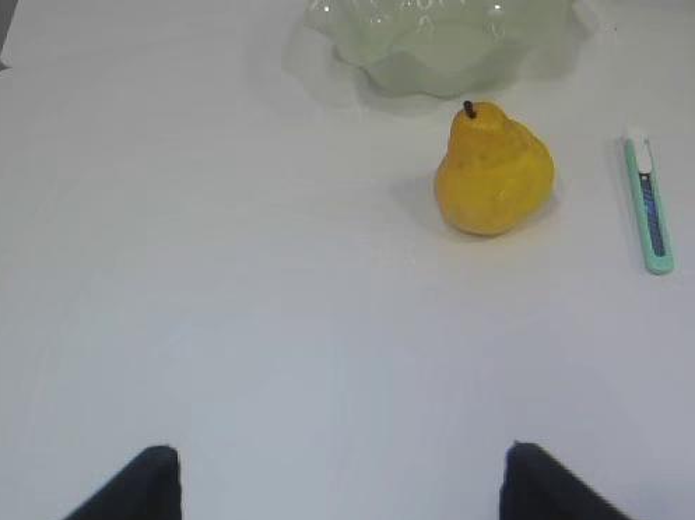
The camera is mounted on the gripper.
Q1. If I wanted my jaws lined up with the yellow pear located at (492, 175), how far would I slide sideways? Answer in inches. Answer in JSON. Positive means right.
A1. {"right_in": 3.8}

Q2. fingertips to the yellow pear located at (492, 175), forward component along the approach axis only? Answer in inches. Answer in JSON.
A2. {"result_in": 12.4}

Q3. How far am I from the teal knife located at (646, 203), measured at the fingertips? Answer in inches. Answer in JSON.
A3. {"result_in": 15.8}

